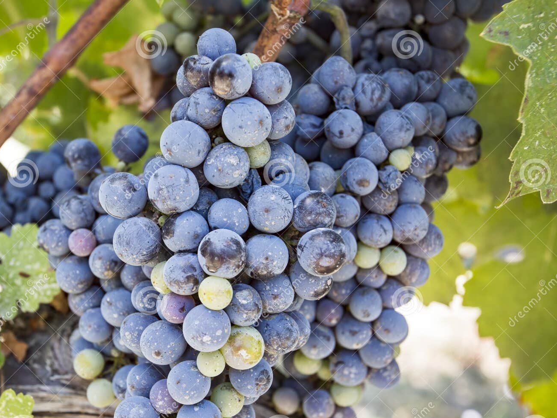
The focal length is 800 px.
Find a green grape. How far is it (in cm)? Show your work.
Pixel: (243, 348)
Endpoints: (232, 367), (253, 328)
Apparent size = √((253 − 232)² + (367 − 328)²) = 44 px
Actual size ≈ 1.4 cm
Distance from the camera = focal length × actual size ÷ apparent size = 800 × 1.4 ÷ 44 = 25.5 cm
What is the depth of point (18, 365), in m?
0.349
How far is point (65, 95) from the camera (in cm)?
41.7
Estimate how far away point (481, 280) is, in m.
0.391
